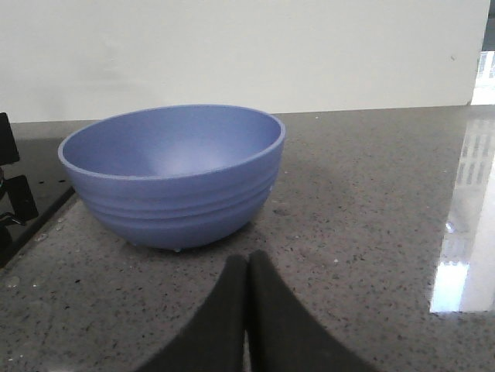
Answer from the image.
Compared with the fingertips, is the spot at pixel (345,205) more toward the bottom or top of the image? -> top
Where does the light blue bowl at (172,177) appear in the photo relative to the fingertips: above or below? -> above
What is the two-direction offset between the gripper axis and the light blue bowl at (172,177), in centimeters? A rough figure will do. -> left 4 cm and up 0 cm
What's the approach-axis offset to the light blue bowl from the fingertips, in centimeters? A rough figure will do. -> 8 cm
